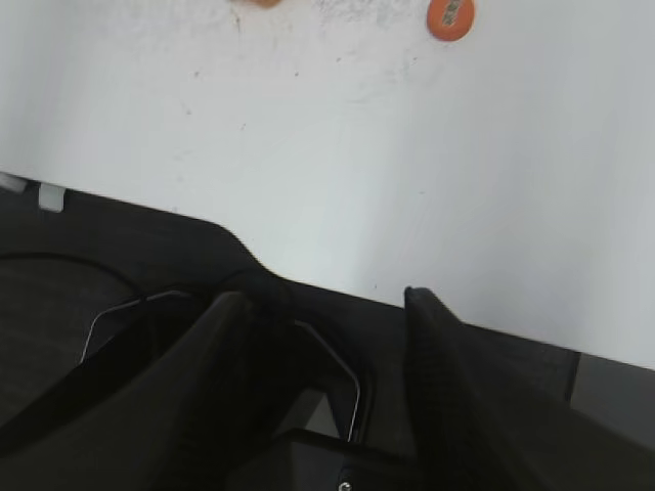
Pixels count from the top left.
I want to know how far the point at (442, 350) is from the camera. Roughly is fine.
9 cm

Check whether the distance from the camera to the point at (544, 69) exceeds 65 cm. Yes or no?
no

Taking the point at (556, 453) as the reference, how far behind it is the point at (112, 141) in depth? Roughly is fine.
28 cm

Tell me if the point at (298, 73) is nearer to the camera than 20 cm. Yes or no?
no

